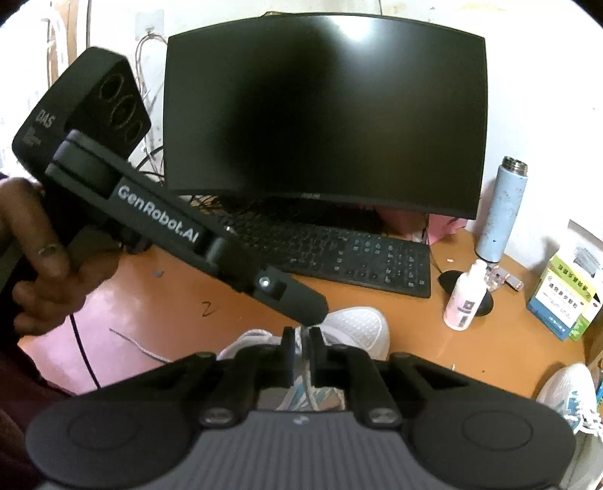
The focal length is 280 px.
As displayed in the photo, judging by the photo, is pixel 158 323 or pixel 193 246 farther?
pixel 158 323

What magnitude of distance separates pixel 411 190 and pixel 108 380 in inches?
20.48

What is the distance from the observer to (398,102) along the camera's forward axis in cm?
34.7

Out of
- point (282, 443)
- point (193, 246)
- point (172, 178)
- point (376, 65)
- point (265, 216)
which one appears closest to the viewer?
point (282, 443)

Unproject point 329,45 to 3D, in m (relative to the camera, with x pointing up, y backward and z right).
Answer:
(0.333, -0.329, 0.043)

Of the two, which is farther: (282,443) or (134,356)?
(134,356)

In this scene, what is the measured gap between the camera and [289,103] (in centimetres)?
37.9

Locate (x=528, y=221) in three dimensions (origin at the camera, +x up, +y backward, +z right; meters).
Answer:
(0.097, -0.456, 0.491)

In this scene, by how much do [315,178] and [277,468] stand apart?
16.56 inches

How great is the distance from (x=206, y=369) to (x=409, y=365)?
0.064 m

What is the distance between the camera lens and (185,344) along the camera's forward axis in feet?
1.159

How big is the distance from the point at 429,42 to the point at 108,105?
0.435 metres

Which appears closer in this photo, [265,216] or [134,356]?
[134,356]

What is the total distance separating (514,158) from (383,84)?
0.345 m

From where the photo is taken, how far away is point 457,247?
1.760ft

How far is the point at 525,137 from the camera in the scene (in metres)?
0.393

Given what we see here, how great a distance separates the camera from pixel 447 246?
537mm

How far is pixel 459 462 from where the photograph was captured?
0.035 m

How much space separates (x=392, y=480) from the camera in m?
0.034

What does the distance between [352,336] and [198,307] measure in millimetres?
246

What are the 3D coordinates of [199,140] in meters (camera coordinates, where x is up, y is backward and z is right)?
(0.216, -0.428, -0.174)

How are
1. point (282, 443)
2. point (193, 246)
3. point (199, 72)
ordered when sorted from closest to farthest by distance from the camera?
point (282, 443) → point (193, 246) → point (199, 72)

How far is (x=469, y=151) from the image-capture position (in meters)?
0.353
